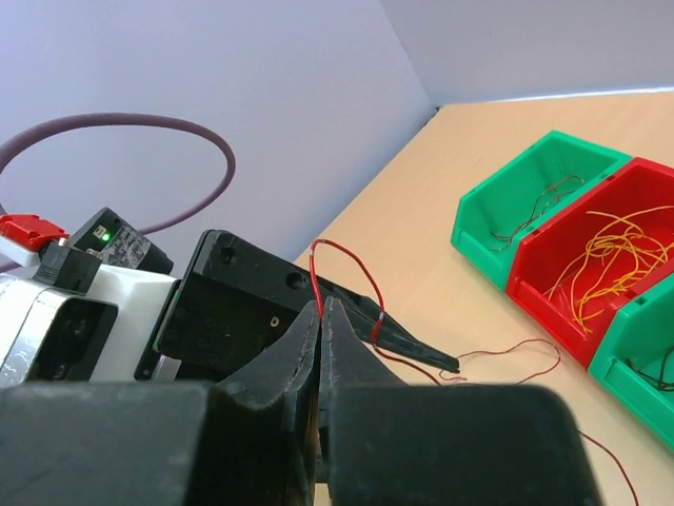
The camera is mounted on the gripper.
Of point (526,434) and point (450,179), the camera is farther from point (450,179).
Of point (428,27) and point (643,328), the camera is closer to point (643,328).
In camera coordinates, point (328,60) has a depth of 31.4 inches.
